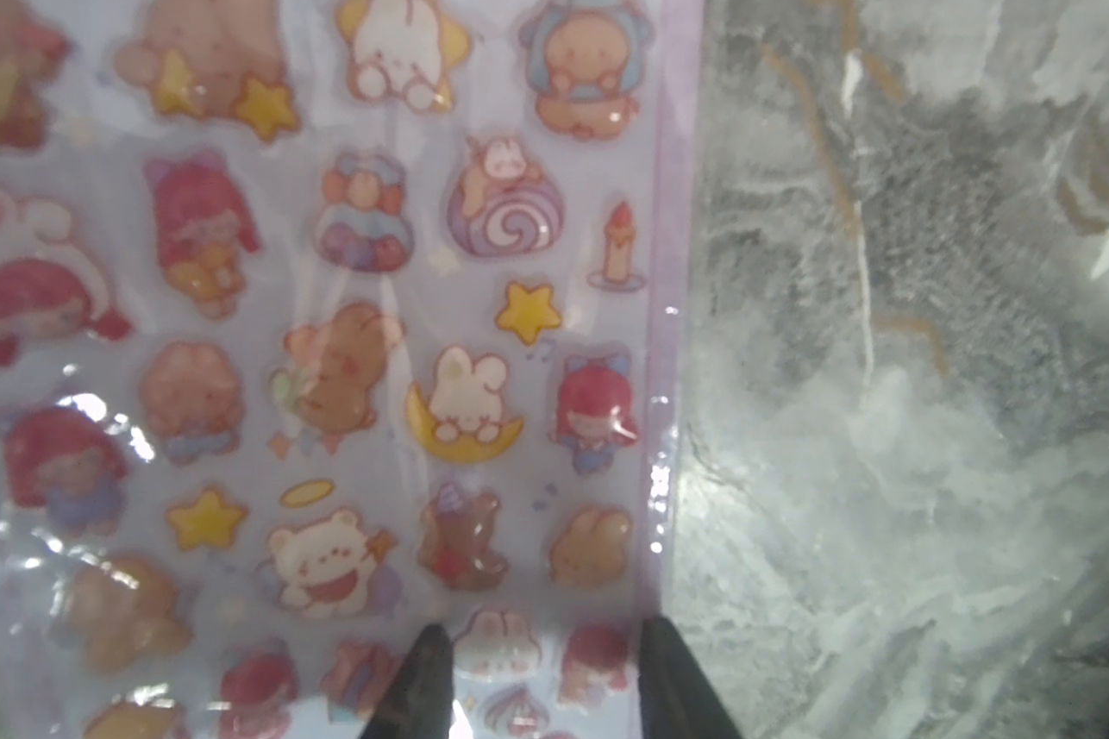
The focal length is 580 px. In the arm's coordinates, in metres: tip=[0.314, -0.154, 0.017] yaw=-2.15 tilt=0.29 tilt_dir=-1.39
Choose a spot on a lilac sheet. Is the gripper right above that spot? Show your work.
Lilac sheet: at (307, 237)
Where the gripper would land: (543, 631)
Gap right in the picture ~ -0.031 m
Gap up in the picture ~ 0.064 m
Picture right, in the arm's axes = (cos(yaw), sin(yaw)) = (cos(-2.15), sin(-2.15)) = (-0.547, -0.837)
Picture up, in the arm's axes = (-sin(yaw), cos(yaw)) = (0.837, -0.547)
Move = gap right * picture right + gap up * picture up = -0.031 * (-0.547, -0.837) + 0.064 * (0.837, -0.547) = (0.071, -0.009) m
New position = tip + move = (0.314, -0.154) + (0.071, -0.009) = (0.385, -0.163) m
Length of the move = sqrt(0.071**2 + (-0.009)**2) = 0.072 m
Lined up (within 0.02 m)? 0.072 >= 0.02, so no
